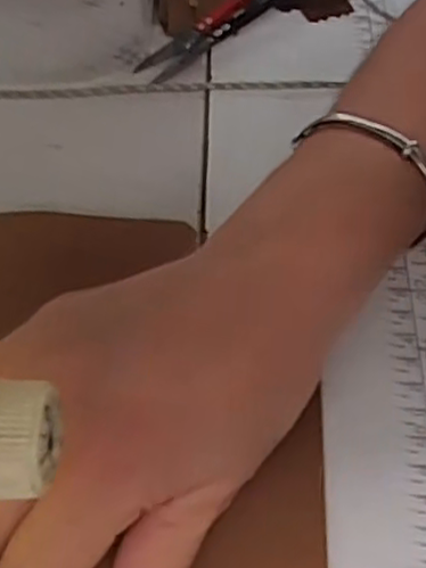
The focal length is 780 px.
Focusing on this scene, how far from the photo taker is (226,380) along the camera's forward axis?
220 mm

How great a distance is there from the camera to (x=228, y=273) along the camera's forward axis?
0.778 feet

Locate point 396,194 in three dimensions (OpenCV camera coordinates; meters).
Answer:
(0.062, -0.030, 0.260)

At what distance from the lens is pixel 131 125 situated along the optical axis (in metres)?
0.35

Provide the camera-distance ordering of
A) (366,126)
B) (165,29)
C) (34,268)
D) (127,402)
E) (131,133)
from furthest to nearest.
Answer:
1. (165,29)
2. (131,133)
3. (34,268)
4. (366,126)
5. (127,402)

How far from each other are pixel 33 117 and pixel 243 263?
0.17m

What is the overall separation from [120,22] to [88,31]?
0.62 inches

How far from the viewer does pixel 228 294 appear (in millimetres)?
231

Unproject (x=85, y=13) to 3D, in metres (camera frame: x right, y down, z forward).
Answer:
(-0.056, -0.120, 0.343)

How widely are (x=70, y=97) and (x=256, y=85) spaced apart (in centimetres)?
8.8

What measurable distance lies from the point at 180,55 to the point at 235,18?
0.113 feet

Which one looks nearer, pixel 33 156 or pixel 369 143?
pixel 369 143

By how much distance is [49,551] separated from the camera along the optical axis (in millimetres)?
211

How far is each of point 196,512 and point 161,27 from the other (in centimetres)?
25.4

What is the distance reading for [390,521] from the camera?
0.25 metres

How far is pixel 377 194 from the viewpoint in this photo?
25.8 cm

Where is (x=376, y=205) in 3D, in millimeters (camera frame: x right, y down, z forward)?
(54, -26, 256)

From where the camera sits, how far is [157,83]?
1.203ft

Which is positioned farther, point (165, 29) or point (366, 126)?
point (165, 29)

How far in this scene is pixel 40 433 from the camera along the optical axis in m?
0.14

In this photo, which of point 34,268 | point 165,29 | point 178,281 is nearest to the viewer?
point 178,281

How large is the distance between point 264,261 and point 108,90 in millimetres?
166

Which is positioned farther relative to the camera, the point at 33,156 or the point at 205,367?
the point at 33,156
